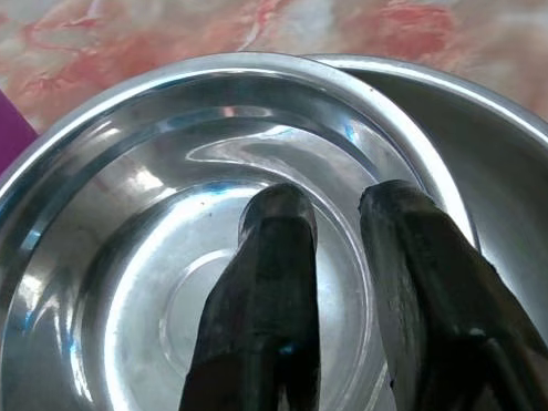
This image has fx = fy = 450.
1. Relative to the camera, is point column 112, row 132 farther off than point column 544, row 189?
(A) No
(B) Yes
(B)
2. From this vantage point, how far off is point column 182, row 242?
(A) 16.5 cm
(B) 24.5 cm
(A)
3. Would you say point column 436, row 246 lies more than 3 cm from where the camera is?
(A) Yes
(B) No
(A)
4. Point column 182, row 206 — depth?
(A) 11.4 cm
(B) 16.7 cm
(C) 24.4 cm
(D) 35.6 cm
(B)
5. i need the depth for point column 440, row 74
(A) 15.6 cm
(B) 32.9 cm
(A)
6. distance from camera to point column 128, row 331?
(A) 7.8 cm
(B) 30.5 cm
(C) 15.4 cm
(C)
